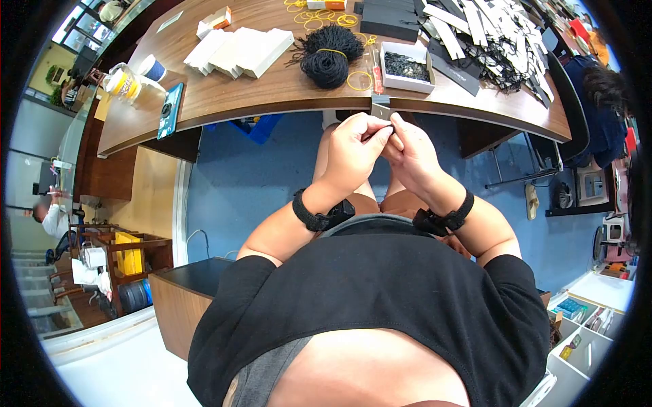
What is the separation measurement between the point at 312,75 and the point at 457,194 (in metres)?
0.313

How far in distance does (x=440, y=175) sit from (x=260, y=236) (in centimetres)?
29.7

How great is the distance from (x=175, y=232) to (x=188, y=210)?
0.618ft

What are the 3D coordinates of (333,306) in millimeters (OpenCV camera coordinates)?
(8, 109, 188)

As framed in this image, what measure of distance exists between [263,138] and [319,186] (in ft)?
3.093

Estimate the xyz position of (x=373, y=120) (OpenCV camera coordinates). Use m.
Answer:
(0.060, -0.095, 0.245)

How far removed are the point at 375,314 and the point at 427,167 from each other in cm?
19.4

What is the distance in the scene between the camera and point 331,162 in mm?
263

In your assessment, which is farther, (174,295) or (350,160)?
(174,295)

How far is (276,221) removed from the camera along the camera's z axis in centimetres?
33.9

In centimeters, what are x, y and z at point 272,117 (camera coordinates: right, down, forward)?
(-29.6, -43.9, 107.9)

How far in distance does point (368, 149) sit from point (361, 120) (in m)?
0.037

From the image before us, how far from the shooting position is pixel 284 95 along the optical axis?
364 mm

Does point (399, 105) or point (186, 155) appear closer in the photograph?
point (399, 105)

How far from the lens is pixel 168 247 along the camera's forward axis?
114.5 cm

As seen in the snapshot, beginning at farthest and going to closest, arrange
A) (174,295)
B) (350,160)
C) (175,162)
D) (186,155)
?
(175,162) > (186,155) > (174,295) > (350,160)

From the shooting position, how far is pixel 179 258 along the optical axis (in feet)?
3.658

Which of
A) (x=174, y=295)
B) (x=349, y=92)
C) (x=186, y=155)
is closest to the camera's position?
(x=349, y=92)

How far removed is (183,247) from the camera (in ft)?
3.739

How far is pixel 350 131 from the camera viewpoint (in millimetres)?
241

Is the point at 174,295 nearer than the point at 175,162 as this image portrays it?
Yes

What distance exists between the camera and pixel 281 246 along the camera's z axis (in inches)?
12.67

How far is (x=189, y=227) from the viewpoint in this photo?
46.40 inches
